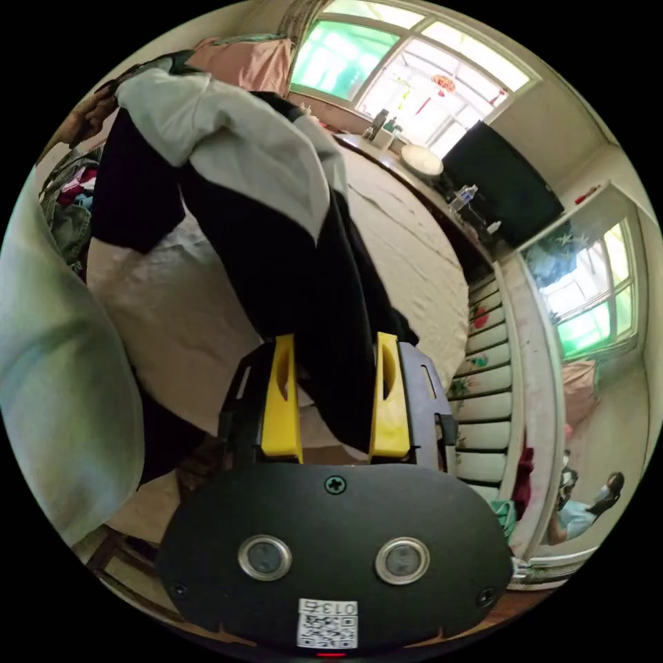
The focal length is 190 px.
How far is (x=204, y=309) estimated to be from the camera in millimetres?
235

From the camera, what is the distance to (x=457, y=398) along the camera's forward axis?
710mm

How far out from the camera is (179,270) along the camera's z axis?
0.236 m

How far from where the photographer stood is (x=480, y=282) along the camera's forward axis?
0.951 meters

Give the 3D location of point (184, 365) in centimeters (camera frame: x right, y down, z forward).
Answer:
(-19.0, 3.7, 20.4)

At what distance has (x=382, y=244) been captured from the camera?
1.484 feet

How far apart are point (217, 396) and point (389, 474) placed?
232mm

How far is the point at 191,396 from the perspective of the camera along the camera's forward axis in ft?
0.646

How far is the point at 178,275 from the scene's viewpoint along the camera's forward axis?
0.233 meters

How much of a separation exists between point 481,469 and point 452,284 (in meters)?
0.623

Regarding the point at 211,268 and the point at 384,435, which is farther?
the point at 211,268

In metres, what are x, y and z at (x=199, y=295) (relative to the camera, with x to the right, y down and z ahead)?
(-0.192, -0.058, 0.238)

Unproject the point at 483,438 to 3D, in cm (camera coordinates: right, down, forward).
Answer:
(52.6, 35.8, 50.0)

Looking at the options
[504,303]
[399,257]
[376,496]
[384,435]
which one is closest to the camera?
[376,496]

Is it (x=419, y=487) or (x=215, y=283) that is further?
(x=215, y=283)

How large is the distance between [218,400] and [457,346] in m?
0.527

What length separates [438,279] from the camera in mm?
519

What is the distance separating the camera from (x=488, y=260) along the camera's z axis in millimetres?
857

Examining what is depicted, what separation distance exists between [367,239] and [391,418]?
0.453 m

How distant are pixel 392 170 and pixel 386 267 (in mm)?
742

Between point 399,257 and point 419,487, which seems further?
point 399,257

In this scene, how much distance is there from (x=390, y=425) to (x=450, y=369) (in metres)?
0.424

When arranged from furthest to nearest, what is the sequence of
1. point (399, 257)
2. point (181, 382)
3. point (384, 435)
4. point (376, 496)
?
point (399, 257) > point (181, 382) > point (384, 435) > point (376, 496)
